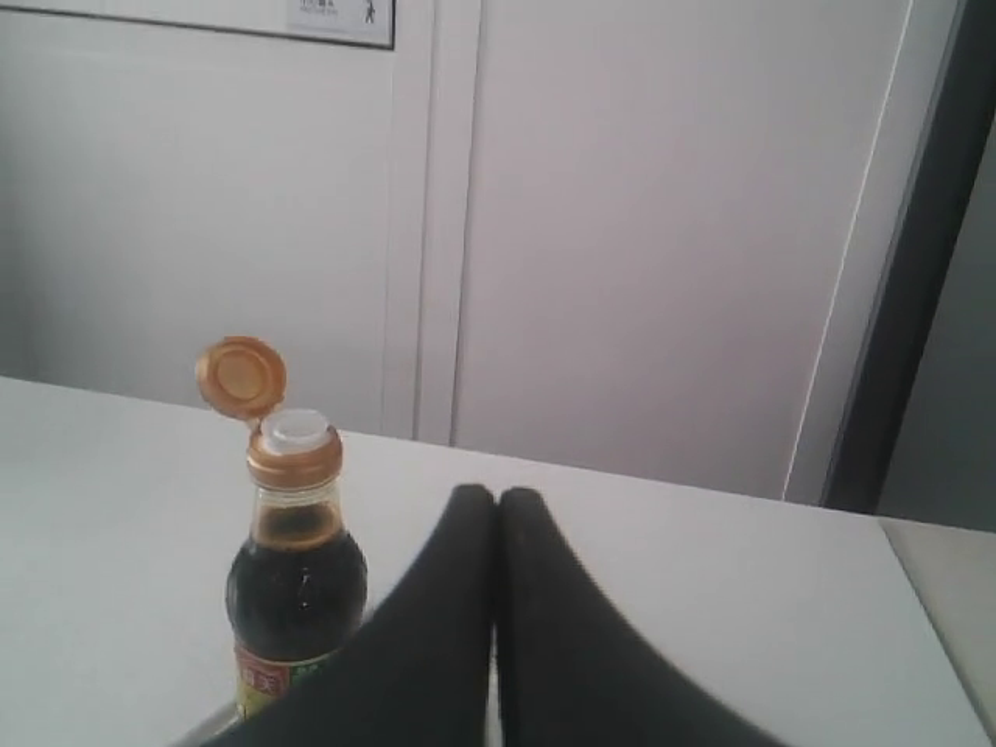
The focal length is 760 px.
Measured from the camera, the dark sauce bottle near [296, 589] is 34.8cm away.
